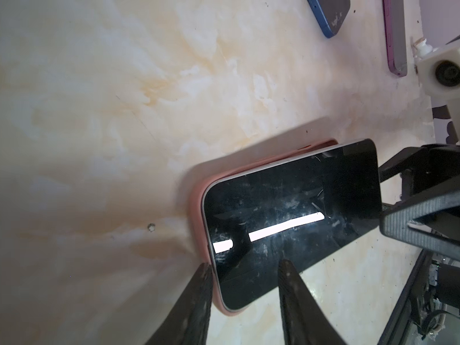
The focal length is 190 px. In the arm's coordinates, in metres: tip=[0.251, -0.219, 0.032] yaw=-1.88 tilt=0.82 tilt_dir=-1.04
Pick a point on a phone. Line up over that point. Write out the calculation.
Phone: at (291, 209)
Where the gripper would land: (229, 267)
Offset right in the image ≈ 0.041 m
Offset up in the image ≈ 0.028 m
Image right, in the arm's axes = (cos(yaw), sin(yaw)) = (cos(-1.88), sin(-1.88)) = (-0.304, -0.953)
Image up, in the arm's axes = (-sin(yaw), cos(yaw)) = (0.953, -0.304)
Move = offset right · image right + offset up · image up = 0.041 · (-0.304, -0.953) + 0.028 · (0.953, -0.304) = (0.014, -0.048) m
Target = tip + move = (0.251, -0.219) + (0.014, -0.048) = (0.265, -0.267) m
Length of the move = √(0.014² + (-0.048)²) = 0.050 m
Lined up before moving (within 0.02 m)? 0.050 ≥ 0.02, so no
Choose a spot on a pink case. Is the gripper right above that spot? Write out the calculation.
Pink case: at (195, 198)
Where the gripper would land: (229, 267)
Offset right in the image ≈ -0.019 m
Offset up in the image ≈ 0.035 m
Image right, in the arm's axes = (cos(yaw), sin(yaw)) = (cos(-1.88), sin(-1.88)) = (-0.304, -0.953)
Image up, in the arm's axes = (-sin(yaw), cos(yaw)) = (0.953, -0.304)
Move = offset right · image right + offset up · image up = -0.019 · (-0.304, -0.953) + 0.035 · (0.953, -0.304) = (0.039, 0.007) m
Target = tip + move = (0.251, -0.219) + (0.039, 0.007) = (0.290, -0.212) m
Length of the move = √(0.039² + 0.007²) = 0.040 m
Lined up (within 0.02 m)? 0.040 ≥ 0.02, so no
